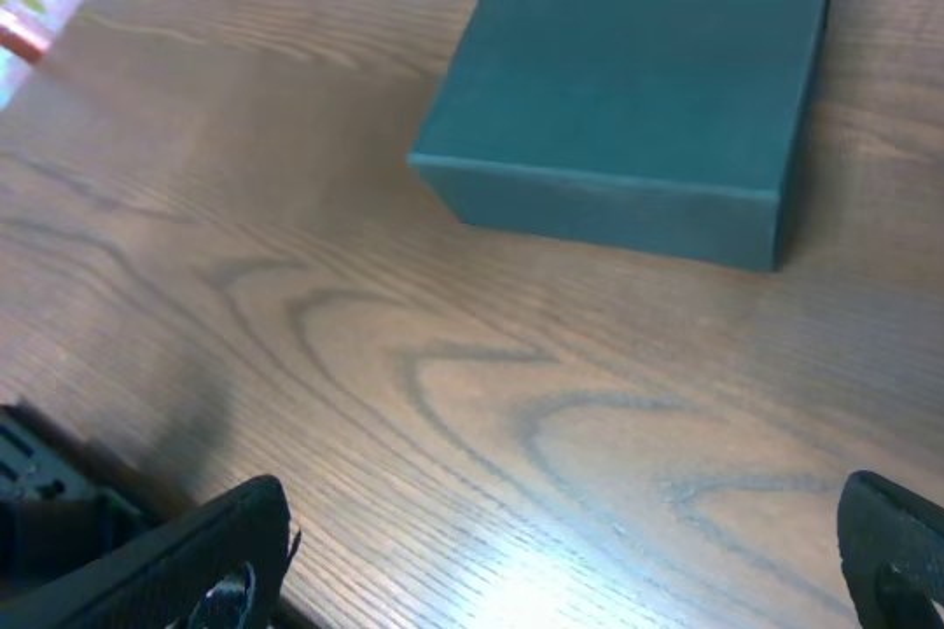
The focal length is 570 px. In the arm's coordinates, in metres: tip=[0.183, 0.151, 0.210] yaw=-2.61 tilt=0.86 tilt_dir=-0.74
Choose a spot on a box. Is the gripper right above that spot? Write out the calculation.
Box: at (612, 131)
Where the gripper would land: (692, 533)
Offset right in the image ≈ -0.015 m
Offset up in the image ≈ 0.187 m
Image right, in the arm's axes = (cos(yaw), sin(yaw)) = (cos(-2.61), sin(-2.61)) = (-0.862, -0.507)
Image up, in the arm's axes = (-sin(yaw), cos(yaw)) = (0.507, -0.862)
Move = offset right × image right + offset up × image up = -0.015 × (-0.862, -0.507) + 0.187 × (0.507, -0.862) = (0.108, -0.154) m
New position = tip + move = (0.183, 0.151) + (0.108, -0.154) = (0.291, -0.003) m
Distance to move = √(0.108² + (-0.154)²) = 0.188 m
Lined up (within 0.02 m)? 0.188 ≥ 0.02, so no
